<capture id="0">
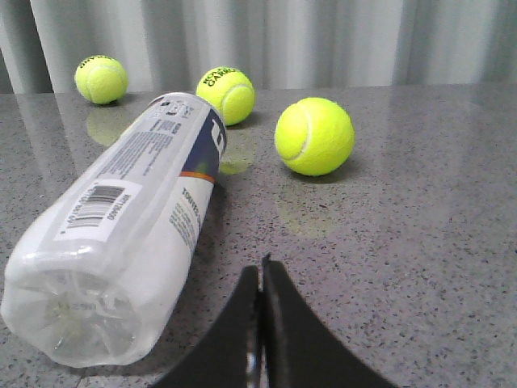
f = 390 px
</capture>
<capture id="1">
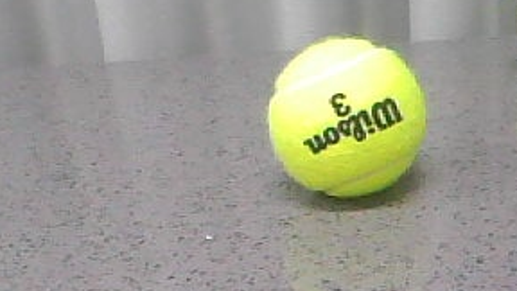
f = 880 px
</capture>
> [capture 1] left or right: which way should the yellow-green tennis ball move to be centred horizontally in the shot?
left
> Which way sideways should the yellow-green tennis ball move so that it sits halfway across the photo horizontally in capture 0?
right
